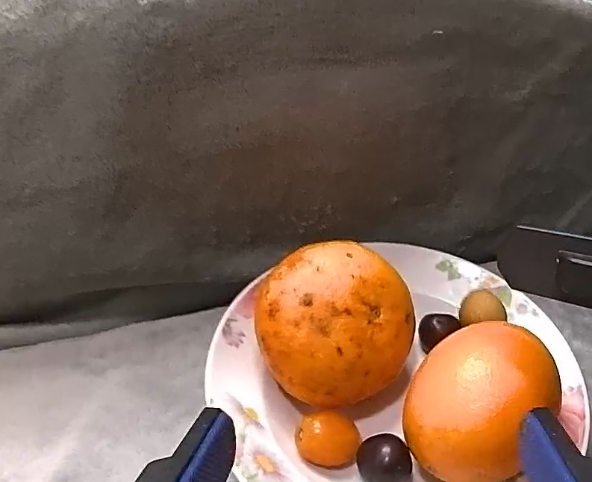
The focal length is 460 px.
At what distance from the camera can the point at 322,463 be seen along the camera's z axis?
174 millimetres

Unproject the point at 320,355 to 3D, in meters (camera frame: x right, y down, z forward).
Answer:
(0.009, 0.044, 0.174)

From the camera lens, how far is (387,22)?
197 millimetres

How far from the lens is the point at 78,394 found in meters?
0.208

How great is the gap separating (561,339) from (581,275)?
13.6 cm

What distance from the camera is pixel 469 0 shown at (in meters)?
0.198

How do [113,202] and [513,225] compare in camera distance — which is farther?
[513,225]

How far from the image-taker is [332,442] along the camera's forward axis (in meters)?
0.173

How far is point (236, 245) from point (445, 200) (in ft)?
0.425

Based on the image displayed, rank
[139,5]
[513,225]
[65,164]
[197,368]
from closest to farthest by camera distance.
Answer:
1. [139,5]
2. [65,164]
3. [197,368]
4. [513,225]

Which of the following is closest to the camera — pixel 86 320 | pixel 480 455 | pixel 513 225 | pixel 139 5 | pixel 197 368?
pixel 480 455

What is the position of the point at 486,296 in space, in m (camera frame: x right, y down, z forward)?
(0.097, 0.028, 0.220)

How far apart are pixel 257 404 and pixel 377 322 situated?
0.064m

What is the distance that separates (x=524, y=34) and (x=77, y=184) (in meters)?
0.241

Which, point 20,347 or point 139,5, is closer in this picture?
point 139,5

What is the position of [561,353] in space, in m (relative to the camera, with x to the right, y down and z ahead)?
(0.133, 0.056, 0.199)

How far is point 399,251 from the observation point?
26.0cm

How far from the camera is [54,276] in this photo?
8.76 inches

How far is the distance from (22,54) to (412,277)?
23.1cm

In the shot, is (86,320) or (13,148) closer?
(13,148)

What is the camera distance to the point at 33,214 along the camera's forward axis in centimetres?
19.6

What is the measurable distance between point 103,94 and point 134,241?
7.6cm

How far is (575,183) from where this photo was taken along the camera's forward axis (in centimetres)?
28.7
